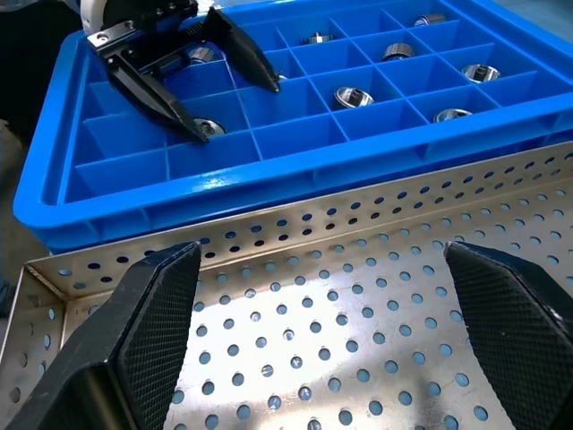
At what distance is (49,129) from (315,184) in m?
0.172

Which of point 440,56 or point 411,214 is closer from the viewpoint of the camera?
point 411,214

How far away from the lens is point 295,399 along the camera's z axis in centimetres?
16.4

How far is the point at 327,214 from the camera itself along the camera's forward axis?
0.204 meters

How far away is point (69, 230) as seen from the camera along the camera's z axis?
173 millimetres

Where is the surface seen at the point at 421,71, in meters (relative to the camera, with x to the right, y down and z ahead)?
(0.117, -0.120, 0.293)

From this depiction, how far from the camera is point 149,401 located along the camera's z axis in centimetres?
6.4

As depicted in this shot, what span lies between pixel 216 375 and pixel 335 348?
0.200ft

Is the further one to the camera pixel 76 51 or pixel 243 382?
pixel 76 51

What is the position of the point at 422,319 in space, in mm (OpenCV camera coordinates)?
(74, 56, 184)

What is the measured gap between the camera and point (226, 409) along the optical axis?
161 millimetres

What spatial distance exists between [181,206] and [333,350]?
0.351 ft

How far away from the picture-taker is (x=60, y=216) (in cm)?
16.8

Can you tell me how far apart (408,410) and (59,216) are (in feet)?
0.617

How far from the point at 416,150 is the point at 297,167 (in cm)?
7.4

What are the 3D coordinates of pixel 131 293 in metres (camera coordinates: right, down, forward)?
(-0.030, 0.015, 0.068)

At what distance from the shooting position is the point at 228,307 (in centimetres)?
19.4

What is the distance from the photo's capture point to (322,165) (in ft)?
0.597

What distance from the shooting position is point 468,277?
3.49 inches

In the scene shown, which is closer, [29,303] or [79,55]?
[29,303]

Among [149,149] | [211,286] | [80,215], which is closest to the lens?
[80,215]

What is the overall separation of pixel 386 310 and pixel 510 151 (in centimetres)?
13.8

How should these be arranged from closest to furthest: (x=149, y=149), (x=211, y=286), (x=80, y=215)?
(x=80, y=215), (x=211, y=286), (x=149, y=149)
